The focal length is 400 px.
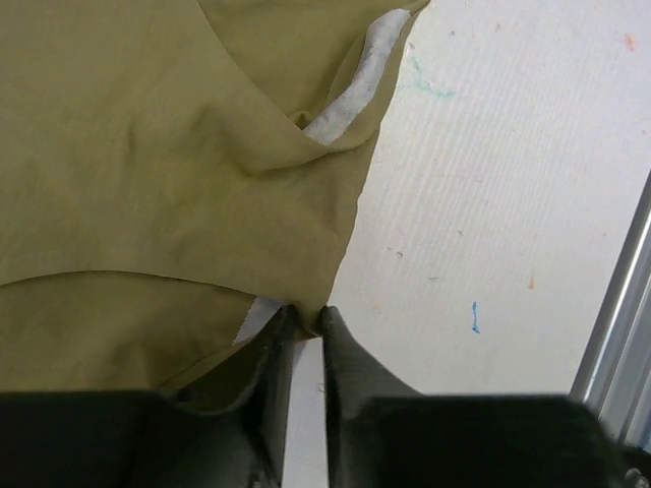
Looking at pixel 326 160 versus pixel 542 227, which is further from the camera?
pixel 542 227

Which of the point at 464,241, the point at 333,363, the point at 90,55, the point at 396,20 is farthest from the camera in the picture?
the point at 464,241

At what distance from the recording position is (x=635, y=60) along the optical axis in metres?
0.20

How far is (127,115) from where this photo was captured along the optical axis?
0.12m

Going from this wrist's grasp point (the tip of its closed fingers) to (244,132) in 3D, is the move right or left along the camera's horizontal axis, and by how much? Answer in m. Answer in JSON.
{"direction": "left", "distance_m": 0.021}

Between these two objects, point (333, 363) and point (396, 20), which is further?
point (396, 20)

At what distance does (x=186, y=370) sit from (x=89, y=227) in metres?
0.06

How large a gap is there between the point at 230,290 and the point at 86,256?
0.05 metres

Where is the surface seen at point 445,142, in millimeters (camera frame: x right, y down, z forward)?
(49, -45, 170)

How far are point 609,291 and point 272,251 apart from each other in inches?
7.50

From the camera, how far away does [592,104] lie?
195 mm

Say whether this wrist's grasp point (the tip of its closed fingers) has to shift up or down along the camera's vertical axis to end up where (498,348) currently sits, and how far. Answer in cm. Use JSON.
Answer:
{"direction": "down", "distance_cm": 2.6}

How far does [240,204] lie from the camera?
0.463ft

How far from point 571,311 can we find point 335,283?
0.448 feet

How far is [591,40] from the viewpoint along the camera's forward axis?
0.621ft

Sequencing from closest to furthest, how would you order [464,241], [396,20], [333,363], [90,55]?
[333,363], [90,55], [396,20], [464,241]

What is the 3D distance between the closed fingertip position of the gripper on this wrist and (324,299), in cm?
1.0

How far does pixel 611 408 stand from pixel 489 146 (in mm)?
168

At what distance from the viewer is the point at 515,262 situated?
192mm

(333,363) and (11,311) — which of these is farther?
(11,311)

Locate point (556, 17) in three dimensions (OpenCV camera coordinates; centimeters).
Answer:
(10.4, -10.6, 18.1)

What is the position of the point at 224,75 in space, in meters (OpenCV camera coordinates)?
(-0.036, -0.057, 0.130)

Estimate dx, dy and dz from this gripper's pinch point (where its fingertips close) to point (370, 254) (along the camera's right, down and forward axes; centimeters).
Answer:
(2.4, -2.1, 1.8)

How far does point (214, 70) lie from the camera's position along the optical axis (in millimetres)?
130

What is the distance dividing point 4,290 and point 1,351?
19mm

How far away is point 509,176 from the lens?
0.18 meters

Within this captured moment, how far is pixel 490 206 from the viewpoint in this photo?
18.3 centimetres
